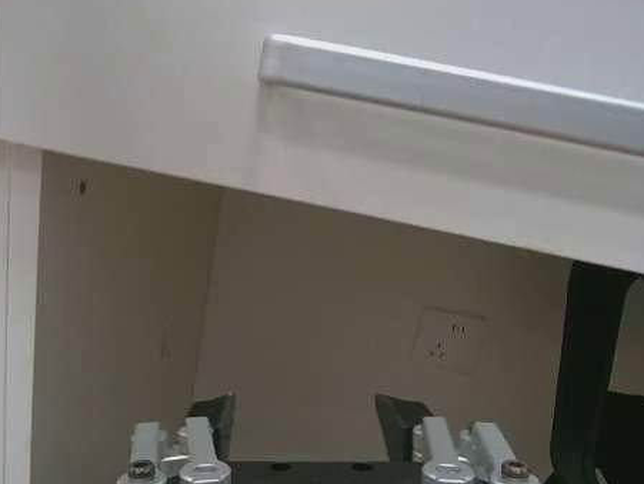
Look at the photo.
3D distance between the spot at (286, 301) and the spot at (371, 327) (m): 0.123
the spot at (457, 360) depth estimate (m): 0.774
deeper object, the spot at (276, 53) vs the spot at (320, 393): spot at (320, 393)
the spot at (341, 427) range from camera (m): 0.800
